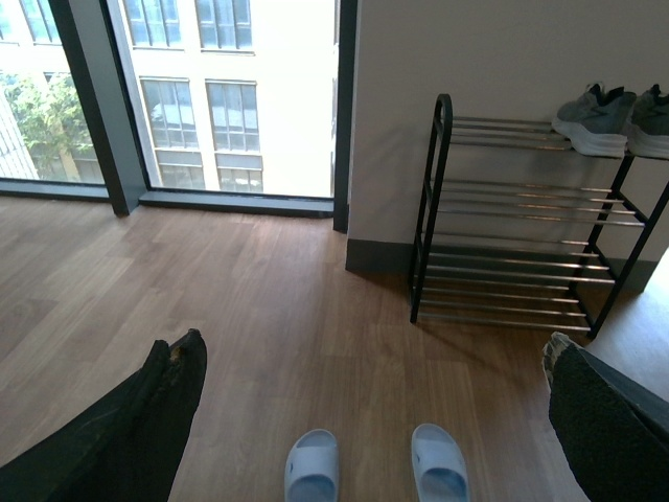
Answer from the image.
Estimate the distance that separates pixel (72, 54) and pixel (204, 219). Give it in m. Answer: 0.63 m.
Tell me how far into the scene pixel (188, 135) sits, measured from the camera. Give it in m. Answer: 1.70 m.
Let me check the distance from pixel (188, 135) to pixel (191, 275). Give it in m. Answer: 0.77 m.
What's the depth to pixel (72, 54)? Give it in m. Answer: 1.26 m.
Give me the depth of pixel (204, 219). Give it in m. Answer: 1.48 m.
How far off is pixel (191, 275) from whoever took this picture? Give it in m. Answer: 1.19 m.
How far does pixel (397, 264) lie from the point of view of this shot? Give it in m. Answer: 1.21 m.
